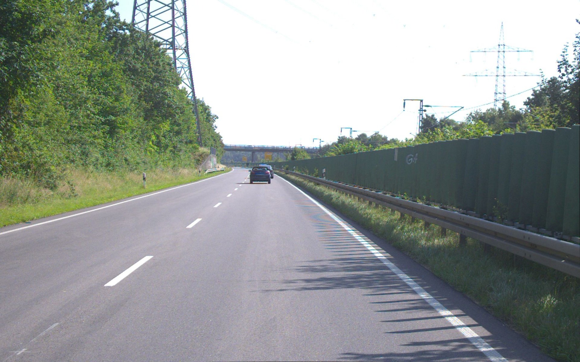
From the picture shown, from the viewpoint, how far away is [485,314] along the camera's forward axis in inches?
422

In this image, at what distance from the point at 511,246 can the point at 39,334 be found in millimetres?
6092

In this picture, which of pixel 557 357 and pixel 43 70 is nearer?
pixel 557 357

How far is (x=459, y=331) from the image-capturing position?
9517 millimetres

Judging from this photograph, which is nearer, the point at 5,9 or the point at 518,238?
the point at 518,238

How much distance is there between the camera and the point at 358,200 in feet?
120

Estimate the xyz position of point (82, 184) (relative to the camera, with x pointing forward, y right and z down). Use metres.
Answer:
(43.11, -8.56, 0.31)

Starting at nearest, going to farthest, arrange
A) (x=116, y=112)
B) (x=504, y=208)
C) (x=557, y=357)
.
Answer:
(x=557, y=357) < (x=504, y=208) < (x=116, y=112)

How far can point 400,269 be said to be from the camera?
14976 millimetres

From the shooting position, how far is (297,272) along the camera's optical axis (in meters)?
14.5

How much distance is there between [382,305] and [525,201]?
136 inches

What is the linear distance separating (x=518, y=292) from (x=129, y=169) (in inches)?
2239

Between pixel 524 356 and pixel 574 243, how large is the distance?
3.51m

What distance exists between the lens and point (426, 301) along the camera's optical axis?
11610 mm

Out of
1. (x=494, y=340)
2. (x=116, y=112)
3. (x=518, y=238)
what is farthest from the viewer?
(x=116, y=112)

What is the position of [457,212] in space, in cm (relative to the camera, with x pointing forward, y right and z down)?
(1678, 275, 56)

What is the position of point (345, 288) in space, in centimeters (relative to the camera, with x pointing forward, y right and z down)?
(1291, 71, 138)

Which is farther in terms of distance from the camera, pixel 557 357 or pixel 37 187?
pixel 37 187

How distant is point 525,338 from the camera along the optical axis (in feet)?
30.6

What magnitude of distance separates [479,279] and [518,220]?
1.26 m

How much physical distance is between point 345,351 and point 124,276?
6.02 m

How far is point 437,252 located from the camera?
645 inches

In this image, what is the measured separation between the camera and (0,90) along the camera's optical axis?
34.8 metres
